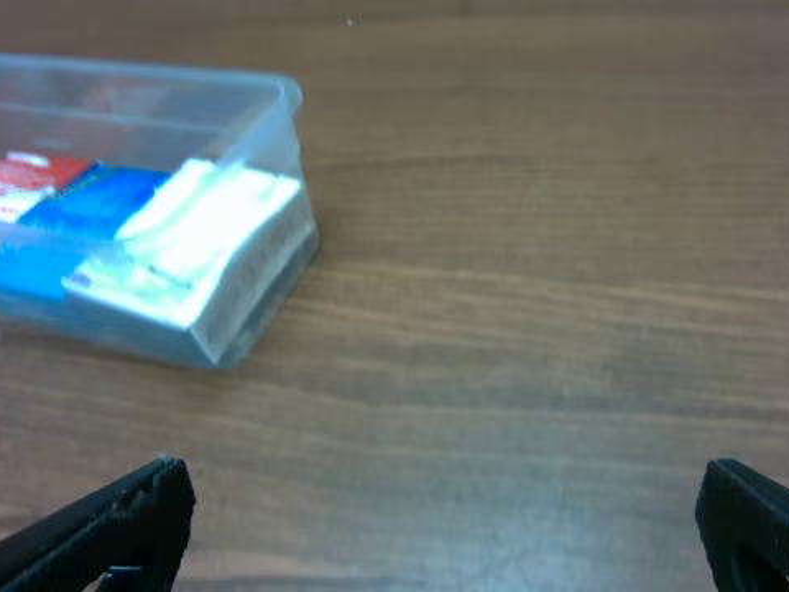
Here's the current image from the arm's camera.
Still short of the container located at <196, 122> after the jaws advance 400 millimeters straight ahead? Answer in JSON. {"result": false}
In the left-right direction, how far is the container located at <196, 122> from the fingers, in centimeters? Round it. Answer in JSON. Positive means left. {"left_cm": 14}
